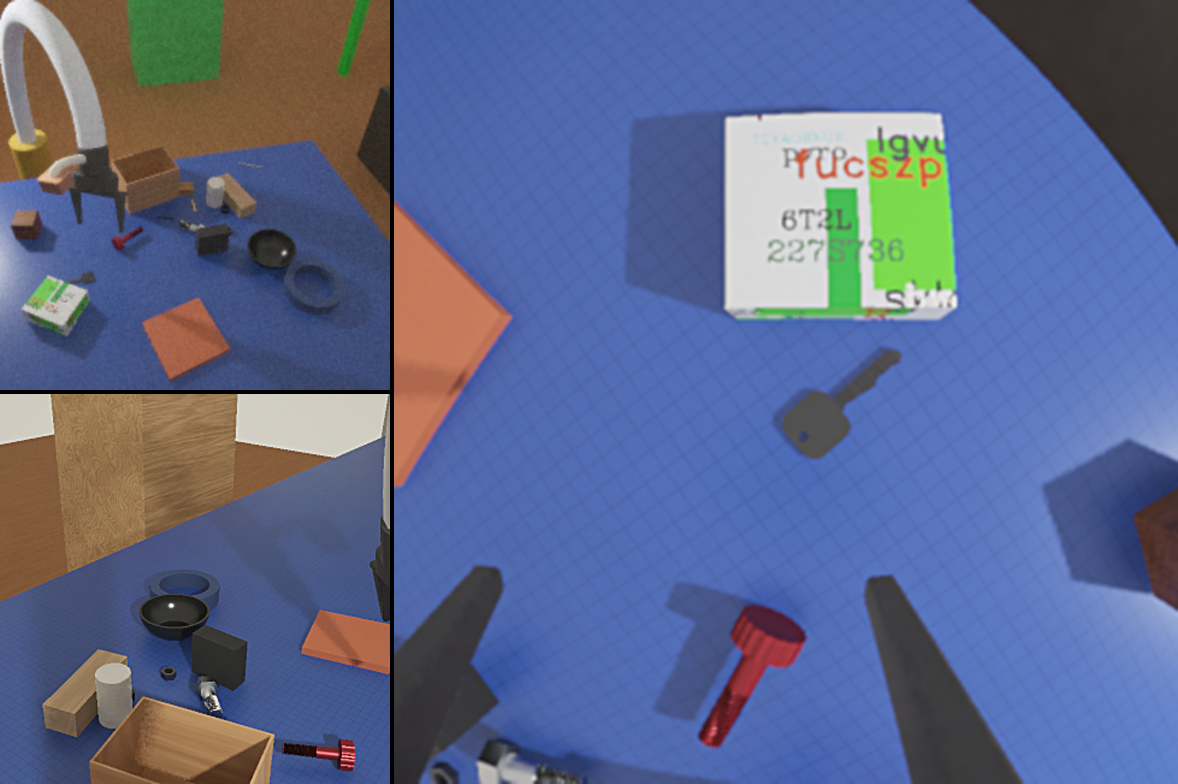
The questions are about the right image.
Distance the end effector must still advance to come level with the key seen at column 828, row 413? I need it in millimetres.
116 millimetres
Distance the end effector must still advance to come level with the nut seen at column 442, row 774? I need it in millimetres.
77 millimetres
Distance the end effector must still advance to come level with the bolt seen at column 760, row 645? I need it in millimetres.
68 millimetres
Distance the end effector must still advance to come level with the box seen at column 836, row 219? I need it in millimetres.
107 millimetres
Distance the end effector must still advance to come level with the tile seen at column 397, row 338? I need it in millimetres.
151 millimetres
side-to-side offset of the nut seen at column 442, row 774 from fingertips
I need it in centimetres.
left: 15.3 centimetres
